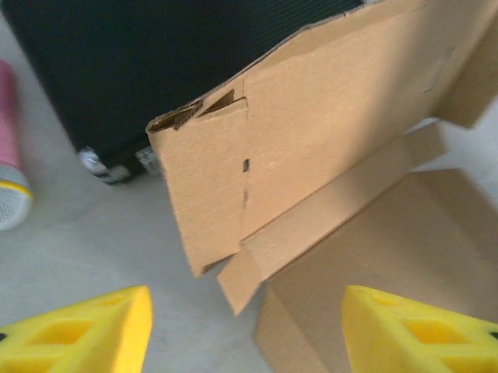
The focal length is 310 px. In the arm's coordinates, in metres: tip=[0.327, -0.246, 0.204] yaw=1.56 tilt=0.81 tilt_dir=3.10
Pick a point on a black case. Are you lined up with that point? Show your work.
Black case: at (117, 64)
Spot straight below the gripper: (240, 300)
Error right in the image ≈ -0.104 m
Error up in the image ≈ 0.189 m
Image right, in the arm's axes = (cos(yaw), sin(yaw)) = (cos(1.56), sin(1.56)) = (0.011, 1.000)
Image up, in the arm's axes = (-sin(yaw), cos(yaw)) = (-1.000, 0.011)
Move = error right · image right + error up · image up = -0.104 · (0.011, 1.000) + 0.189 · (-1.000, 0.011) = (-0.190, -0.102) m
Goal = tip + move = (0.327, -0.246) + (-0.190, -0.102) = (0.137, -0.348) m
Distance to move = √((-0.190)² + (-0.102)²) = 0.216 m
Lined up (within 0.02 m)? 0.216 ≥ 0.02, so no
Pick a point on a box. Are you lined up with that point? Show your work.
Box: at (288, 163)
Spot straight below the gripper: (240, 300)
Error right in the image ≈ 0.029 m
Error up in the image ≈ 0.080 m
Image right, in the arm's axes = (cos(yaw), sin(yaw)) = (cos(1.56), sin(1.56)) = (0.011, 1.000)
Image up, in the arm's axes = (-sin(yaw), cos(yaw)) = (-1.000, 0.011)
Move = error right · image right + error up · image up = 0.029 · (0.011, 1.000) + 0.080 · (-1.000, 0.011) = (-0.080, 0.030) m
Goal = tip + move = (0.327, -0.246) + (-0.080, 0.030) = (0.247, -0.216) m
Distance to move = √((-0.080)² + 0.030²) = 0.085 m
Lined up (within 0.02 m)? 0.085 ≥ 0.02, so no
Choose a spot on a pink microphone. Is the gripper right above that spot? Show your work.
Pink microphone: at (14, 188)
Spot straight below the gripper: (240, 300)
Error right in the image ≈ -0.190 m
Error up in the image ≈ 0.090 m
Image right, in the arm's axes = (cos(yaw), sin(yaw)) = (cos(1.56), sin(1.56)) = (0.011, 1.000)
Image up, in the arm's axes = (-sin(yaw), cos(yaw)) = (-1.000, 0.011)
Move = error right · image right + error up · image up = -0.190 · (0.011, 1.000) + 0.090 · (-1.000, 0.011) = (-0.092, -0.189) m
Goal = tip + move = (0.327, -0.246) + (-0.092, -0.189) = (0.235, -0.435) m
Distance to move = √((-0.092)² + (-0.189)²) = 0.210 m
Lined up (within 0.02 m)? 0.210 ≥ 0.02, so no
